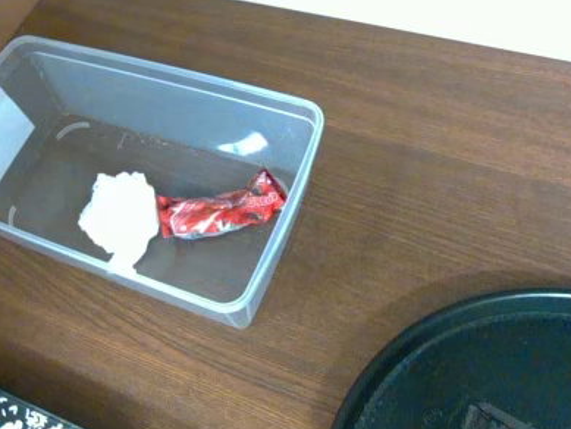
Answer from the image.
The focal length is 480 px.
Asked to hand over the right-hand one of the two as seen in the picture, which would you give, the white tissue or the red wrapper?
the red wrapper
Compared with the left side of the image, does the right side show more or less of the white tissue?
less
